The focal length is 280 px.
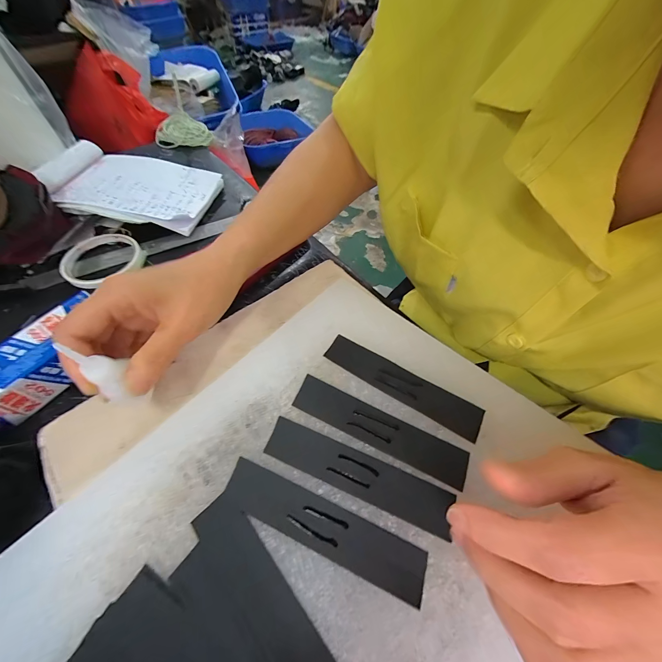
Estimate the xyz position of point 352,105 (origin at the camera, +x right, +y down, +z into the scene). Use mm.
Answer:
(20, -208, 261)

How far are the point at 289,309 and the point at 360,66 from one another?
22.4cm

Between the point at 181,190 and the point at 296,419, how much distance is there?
39.5 cm

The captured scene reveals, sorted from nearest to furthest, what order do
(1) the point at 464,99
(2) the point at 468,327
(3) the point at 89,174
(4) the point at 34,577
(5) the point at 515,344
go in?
(4) the point at 34,577, (1) the point at 464,99, (5) the point at 515,344, (2) the point at 468,327, (3) the point at 89,174

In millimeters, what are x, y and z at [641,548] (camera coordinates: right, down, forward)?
(108, 75, 98)

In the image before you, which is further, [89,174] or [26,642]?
[89,174]

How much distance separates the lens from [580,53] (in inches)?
5.09

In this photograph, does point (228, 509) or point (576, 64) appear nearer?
point (576, 64)

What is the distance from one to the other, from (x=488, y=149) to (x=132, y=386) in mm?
288

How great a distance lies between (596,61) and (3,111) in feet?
2.01

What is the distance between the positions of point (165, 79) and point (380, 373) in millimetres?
2247

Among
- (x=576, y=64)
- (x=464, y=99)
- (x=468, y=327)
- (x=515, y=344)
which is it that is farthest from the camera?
(x=468, y=327)

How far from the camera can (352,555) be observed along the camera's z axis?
0.16 metres

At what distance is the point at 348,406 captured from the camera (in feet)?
0.68

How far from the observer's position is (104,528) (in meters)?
0.17

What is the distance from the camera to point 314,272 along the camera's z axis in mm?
318

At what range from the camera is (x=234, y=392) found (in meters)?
0.22

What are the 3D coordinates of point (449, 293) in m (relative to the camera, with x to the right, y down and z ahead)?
(0.114, -0.036, 0.271)

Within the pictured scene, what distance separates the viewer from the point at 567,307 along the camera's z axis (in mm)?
196

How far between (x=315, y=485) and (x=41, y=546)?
0.16 metres

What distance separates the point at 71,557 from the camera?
0.532 ft

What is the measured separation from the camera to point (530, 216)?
19.2 centimetres

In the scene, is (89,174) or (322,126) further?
(89,174)
